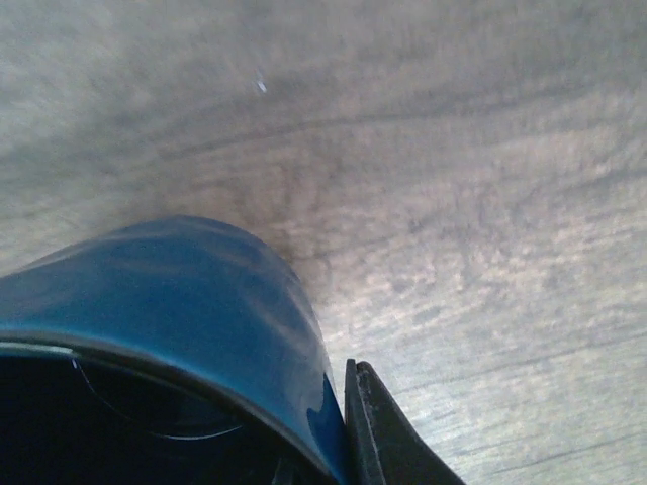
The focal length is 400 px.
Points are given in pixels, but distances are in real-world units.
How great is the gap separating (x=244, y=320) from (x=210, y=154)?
8.2 cm

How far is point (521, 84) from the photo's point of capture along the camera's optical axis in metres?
0.14

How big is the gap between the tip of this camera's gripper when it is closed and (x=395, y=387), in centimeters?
7.1

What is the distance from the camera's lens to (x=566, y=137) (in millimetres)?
146

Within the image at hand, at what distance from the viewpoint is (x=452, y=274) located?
0.15 meters

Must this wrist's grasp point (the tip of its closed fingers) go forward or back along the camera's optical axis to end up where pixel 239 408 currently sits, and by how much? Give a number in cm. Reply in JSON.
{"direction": "back", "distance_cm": 3.6}

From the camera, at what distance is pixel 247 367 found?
6.6 cm

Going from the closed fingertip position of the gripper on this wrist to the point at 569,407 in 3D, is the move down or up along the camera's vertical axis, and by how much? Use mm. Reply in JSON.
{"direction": "down", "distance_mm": 34}

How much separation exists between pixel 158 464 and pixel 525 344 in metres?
0.14

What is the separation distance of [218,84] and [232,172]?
0.102 feet

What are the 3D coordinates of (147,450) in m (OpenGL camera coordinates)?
(-0.054, -0.065, -0.121)

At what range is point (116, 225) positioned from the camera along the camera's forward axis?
0.14 m

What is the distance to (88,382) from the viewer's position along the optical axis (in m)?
0.12

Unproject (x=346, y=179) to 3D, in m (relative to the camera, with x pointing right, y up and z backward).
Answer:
(0.009, 0.023, -0.145)

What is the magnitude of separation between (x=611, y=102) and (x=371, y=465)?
0.16 meters

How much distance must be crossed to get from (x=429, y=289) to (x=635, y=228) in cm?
8.4

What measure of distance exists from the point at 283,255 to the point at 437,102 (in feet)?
0.26

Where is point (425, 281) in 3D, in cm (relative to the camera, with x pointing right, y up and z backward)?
(4.0, -1.5, -15.1)

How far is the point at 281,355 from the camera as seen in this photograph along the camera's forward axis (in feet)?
0.26

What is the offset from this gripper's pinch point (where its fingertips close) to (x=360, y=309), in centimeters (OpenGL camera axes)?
(1.3, 0.9, -5.6)

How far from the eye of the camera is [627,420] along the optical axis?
16.2cm

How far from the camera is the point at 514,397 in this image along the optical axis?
6.25 inches
